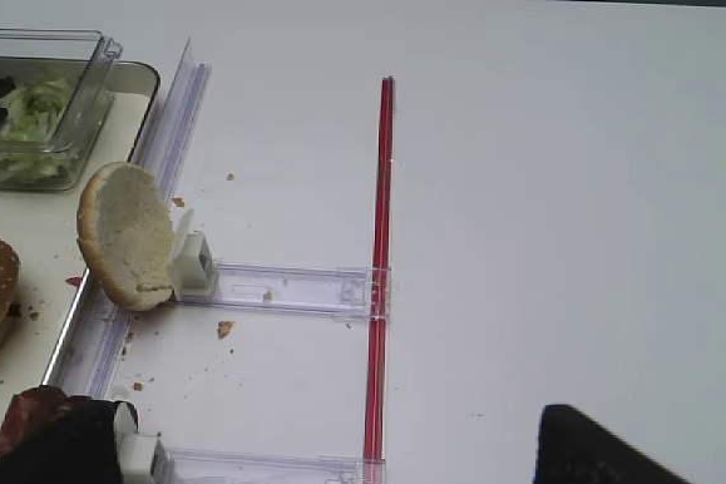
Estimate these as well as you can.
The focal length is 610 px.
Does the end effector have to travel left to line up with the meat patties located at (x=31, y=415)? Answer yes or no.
Yes.
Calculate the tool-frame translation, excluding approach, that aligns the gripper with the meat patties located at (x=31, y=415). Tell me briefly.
It's 5.3 inches left and 3.4 inches down.
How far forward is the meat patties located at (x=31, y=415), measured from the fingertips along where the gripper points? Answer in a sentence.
Along where the gripper points, the separation between its tips and the meat patties located at (x=31, y=415) is 5.6 inches.
